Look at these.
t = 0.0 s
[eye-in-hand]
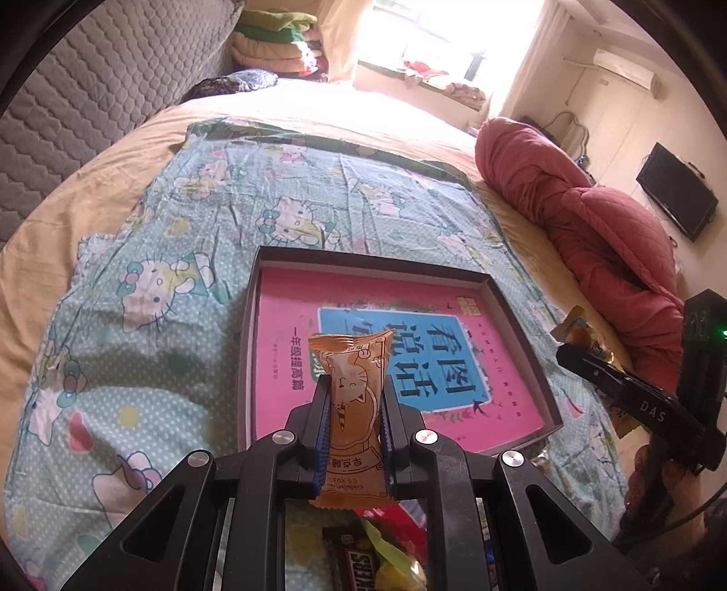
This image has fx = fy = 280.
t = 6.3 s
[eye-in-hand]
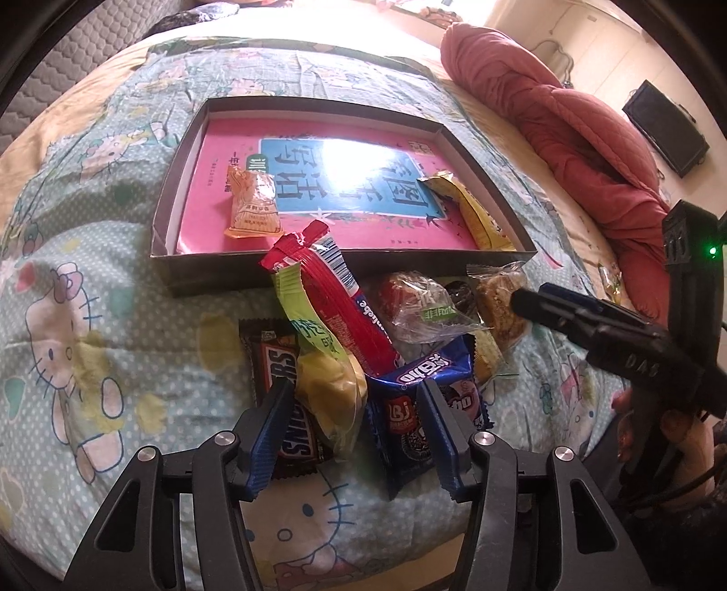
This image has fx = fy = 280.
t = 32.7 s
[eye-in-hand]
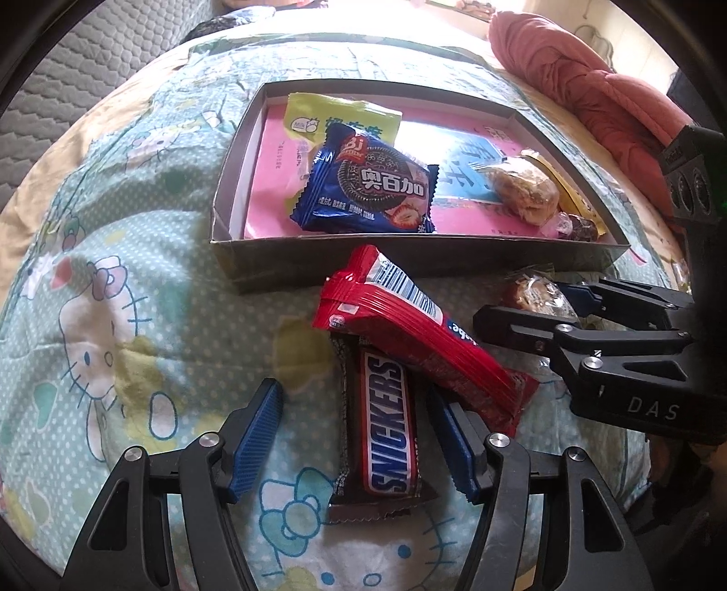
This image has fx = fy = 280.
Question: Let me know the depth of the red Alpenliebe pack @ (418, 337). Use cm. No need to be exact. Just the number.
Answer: 9

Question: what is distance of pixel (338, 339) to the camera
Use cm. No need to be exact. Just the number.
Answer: 12

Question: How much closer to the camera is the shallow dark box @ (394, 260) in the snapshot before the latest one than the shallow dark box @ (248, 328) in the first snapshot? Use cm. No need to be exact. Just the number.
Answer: 4

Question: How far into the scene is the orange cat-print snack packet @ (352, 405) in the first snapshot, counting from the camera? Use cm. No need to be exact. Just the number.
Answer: 10

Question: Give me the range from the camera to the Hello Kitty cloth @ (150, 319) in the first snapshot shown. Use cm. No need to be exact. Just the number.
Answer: 19

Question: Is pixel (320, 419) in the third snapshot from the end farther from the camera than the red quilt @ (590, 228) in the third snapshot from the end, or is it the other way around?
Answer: red quilt @ (590, 228) in the third snapshot from the end

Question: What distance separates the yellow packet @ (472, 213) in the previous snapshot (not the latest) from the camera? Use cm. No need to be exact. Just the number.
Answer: 23

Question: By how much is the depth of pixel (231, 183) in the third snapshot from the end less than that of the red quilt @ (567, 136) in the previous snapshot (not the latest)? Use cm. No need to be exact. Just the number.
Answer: 11

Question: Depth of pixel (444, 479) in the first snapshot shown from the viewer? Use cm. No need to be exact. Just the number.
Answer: 6

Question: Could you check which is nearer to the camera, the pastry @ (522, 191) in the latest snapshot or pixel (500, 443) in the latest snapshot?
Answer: pixel (500, 443) in the latest snapshot

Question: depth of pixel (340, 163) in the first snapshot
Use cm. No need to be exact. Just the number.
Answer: 49

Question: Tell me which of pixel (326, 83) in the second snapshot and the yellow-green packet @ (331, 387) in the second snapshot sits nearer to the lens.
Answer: yellow-green packet @ (331, 387) in the second snapshot

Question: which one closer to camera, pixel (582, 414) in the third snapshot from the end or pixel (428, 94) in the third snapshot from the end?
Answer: pixel (582, 414) in the third snapshot from the end

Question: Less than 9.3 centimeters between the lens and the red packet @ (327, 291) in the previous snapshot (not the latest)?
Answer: no

